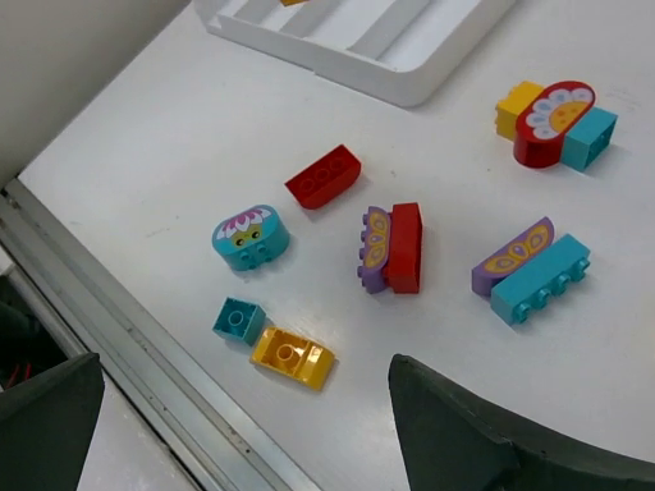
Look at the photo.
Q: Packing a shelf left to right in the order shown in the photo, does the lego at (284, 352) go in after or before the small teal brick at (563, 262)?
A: Before.
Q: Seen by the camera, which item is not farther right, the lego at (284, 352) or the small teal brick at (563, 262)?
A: The lego.
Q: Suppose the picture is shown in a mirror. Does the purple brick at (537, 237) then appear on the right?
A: No.
